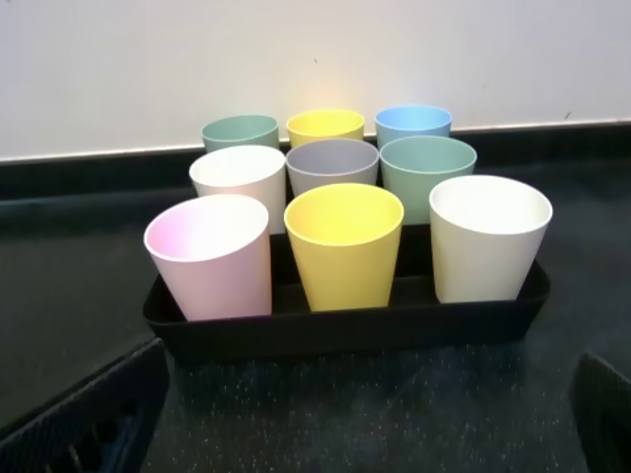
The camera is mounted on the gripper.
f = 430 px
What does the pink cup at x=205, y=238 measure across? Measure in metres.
Approx. 0.068 m
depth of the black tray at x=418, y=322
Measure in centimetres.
Approx. 28.0 cm
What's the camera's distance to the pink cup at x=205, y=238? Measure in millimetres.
Approx. 305 mm
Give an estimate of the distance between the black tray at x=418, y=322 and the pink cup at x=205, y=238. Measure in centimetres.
Approx. 16.1 cm
